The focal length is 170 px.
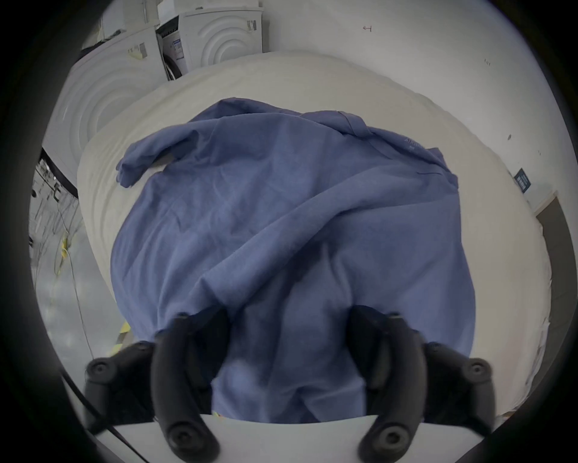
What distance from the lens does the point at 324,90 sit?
31.9cm

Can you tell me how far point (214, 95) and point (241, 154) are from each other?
25.7 cm

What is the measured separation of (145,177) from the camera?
0.18 meters

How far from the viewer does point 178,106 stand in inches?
10.15

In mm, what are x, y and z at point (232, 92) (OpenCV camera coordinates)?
(-128, -314, 286)

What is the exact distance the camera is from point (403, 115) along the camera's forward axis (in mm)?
324

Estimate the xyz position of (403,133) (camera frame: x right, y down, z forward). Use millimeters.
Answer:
(243, -208, 270)

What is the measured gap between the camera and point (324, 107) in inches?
10.72

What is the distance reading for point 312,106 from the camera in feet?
0.88

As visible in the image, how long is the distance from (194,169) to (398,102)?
629 mm

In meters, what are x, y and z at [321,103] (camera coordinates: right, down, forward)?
(0.066, -0.261, 0.279)

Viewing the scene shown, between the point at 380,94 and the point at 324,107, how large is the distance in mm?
323

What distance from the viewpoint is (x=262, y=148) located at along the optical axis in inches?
7.23

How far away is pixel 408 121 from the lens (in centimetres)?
31.0

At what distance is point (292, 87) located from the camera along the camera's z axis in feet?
1.01
